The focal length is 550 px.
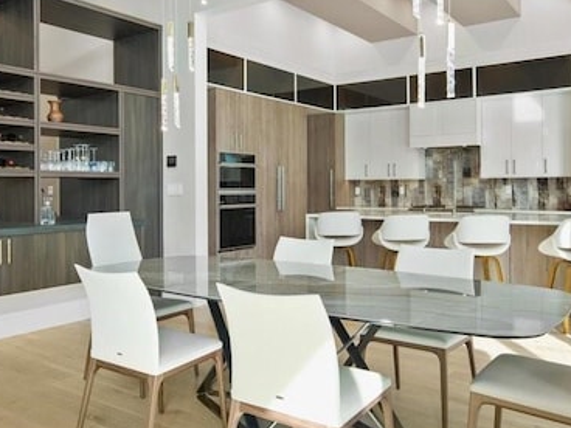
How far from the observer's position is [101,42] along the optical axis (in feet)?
19.4

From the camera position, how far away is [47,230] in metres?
4.09

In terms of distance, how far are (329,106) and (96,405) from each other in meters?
5.94

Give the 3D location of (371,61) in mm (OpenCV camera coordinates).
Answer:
(1216, -2187, 8001)

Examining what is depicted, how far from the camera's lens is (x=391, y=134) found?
765cm

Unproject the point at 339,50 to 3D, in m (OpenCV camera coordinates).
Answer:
(0.76, -2.37, 8.05)

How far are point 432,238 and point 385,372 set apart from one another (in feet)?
9.23

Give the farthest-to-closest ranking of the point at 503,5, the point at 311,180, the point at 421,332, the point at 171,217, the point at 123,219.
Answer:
the point at 311,180 → the point at 503,5 → the point at 171,217 → the point at 123,219 → the point at 421,332

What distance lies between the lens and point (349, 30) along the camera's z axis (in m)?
7.16

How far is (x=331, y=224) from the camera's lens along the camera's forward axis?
18.5 feet

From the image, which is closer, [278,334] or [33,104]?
[278,334]

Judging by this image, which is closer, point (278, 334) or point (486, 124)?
point (278, 334)

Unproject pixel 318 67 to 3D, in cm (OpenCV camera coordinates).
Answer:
(45, -202, 767)

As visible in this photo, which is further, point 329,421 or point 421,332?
point 421,332

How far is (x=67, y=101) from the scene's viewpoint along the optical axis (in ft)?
17.4

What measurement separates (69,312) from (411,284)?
330 cm

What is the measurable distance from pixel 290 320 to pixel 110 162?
3697mm

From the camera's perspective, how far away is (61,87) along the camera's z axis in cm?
469

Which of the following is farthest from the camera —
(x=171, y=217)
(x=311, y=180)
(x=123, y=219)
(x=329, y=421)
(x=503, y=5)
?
(x=311, y=180)

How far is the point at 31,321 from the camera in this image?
4.37m

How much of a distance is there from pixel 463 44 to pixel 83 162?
5068 millimetres

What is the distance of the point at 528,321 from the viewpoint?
1874mm

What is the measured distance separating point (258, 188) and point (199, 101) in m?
1.55
